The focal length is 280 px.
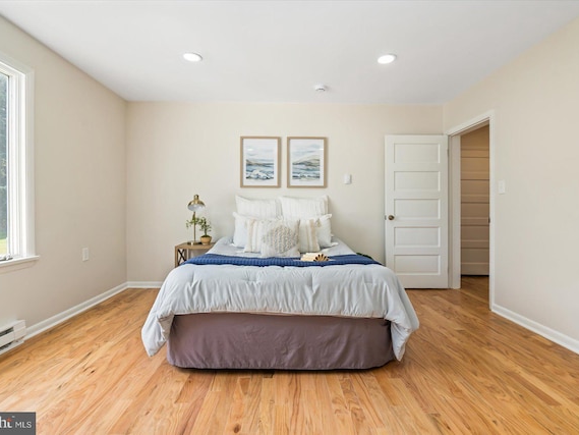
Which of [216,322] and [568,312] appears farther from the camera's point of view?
[568,312]

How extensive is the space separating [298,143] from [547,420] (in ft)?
10.6

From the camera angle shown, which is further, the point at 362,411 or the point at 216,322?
the point at 216,322

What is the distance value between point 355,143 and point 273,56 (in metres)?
1.62

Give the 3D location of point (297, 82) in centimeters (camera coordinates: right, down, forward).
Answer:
(9, -148, 304)

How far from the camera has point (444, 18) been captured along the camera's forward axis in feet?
6.63

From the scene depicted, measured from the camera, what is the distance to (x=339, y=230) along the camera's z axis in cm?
371

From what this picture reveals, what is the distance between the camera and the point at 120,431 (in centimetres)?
129

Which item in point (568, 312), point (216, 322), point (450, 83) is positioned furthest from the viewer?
point (450, 83)

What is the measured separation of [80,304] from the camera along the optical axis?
9.24 ft

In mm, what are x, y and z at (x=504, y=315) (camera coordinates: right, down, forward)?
(2091, 950, 2703)

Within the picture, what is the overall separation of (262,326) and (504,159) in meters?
2.75

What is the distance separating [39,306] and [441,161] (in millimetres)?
4468

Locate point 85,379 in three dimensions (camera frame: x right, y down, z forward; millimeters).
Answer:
(-1232, 980, 1697)

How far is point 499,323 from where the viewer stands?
254cm

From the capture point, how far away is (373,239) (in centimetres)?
371

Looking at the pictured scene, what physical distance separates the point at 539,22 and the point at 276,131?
8.54ft

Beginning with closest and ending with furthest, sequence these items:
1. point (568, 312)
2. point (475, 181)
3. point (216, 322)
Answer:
point (216, 322) < point (568, 312) < point (475, 181)

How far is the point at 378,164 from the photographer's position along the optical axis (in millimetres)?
3702

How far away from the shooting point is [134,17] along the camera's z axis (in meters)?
2.03

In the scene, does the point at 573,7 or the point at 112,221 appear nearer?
the point at 573,7

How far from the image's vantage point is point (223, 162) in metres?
3.66

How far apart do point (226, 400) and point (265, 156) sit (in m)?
2.80
